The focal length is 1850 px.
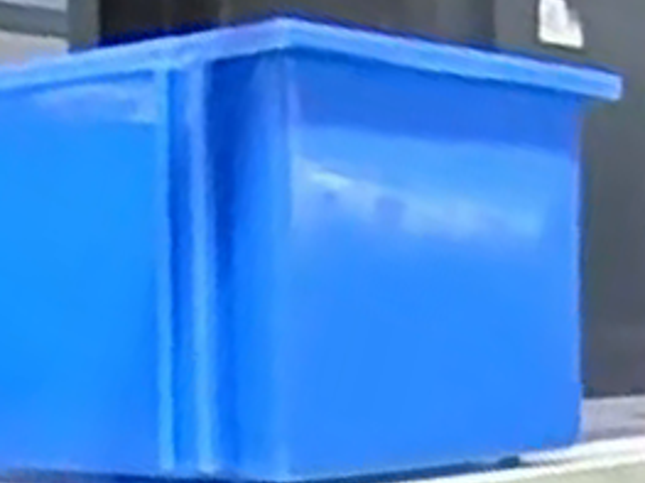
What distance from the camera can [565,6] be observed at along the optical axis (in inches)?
49.40

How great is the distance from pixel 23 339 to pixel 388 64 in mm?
228

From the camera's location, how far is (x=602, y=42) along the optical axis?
1.288 m

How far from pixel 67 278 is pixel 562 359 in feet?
0.688

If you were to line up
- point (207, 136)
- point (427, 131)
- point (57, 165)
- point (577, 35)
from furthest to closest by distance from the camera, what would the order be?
1. point (577, 35)
2. point (57, 165)
3. point (427, 131)
4. point (207, 136)

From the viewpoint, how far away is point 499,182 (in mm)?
659

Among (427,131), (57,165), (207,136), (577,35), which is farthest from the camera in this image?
(577,35)

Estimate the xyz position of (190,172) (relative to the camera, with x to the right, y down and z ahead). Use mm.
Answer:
(-41, -21, 573)

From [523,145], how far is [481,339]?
0.235 feet

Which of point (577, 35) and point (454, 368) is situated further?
point (577, 35)

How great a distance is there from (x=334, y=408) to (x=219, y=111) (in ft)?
0.339

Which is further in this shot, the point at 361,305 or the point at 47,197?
the point at 47,197

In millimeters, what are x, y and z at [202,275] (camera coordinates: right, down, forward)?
(-37, 11, 571)

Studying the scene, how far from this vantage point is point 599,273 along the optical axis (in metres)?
1.320

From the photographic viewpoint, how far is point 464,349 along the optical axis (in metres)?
0.648

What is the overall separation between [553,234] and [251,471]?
0.172 m

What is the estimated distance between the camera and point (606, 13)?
128.7 centimetres

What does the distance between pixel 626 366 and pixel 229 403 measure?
2.650 ft

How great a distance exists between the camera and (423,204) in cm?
62.8

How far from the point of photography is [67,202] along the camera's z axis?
0.754 meters

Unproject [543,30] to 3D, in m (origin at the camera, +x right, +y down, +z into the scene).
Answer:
(0.144, -0.139, 1.234)

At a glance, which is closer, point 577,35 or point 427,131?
point 427,131

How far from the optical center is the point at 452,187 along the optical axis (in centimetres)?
63.9
